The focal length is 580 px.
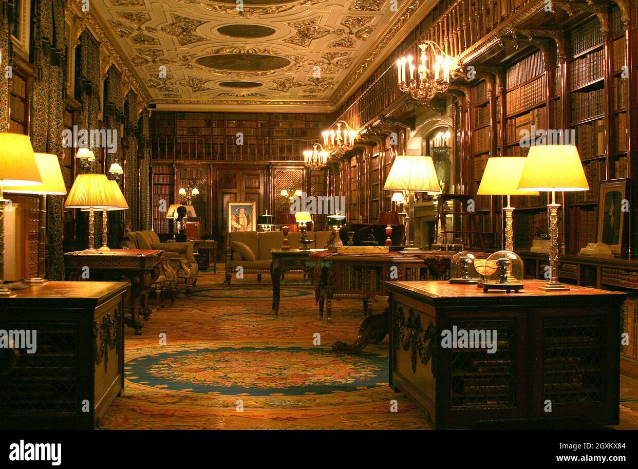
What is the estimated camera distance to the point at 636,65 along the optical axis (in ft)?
15.5

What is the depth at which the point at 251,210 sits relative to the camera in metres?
18.5

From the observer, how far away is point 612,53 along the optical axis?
198 inches

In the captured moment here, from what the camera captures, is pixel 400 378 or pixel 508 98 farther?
pixel 508 98

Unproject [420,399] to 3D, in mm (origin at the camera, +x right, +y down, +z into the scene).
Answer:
(555, 898, 3151)

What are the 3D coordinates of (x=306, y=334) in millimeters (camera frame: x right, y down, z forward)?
(-127, 1056, 6090)

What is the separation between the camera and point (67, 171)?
29.4 ft

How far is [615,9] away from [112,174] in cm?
994

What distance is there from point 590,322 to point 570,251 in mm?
2982

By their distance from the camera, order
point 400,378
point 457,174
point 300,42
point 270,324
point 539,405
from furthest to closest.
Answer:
point 300,42, point 457,174, point 270,324, point 400,378, point 539,405

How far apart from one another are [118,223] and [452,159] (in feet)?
23.4

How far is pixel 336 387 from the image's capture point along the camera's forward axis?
395 centimetres

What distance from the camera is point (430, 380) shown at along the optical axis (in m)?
3.01

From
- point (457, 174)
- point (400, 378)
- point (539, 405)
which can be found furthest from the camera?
point (457, 174)

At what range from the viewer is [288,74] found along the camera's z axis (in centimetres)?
1503

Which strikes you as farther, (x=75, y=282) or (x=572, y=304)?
(x=75, y=282)

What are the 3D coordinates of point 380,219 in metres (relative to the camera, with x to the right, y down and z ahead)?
(0.71, -0.18, 6.69)

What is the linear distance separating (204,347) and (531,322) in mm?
3295

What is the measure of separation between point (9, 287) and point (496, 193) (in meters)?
2.97

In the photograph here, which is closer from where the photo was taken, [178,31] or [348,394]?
[348,394]

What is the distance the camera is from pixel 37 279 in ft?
12.0

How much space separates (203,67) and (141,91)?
2892 mm

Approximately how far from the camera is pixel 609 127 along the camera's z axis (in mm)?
5078
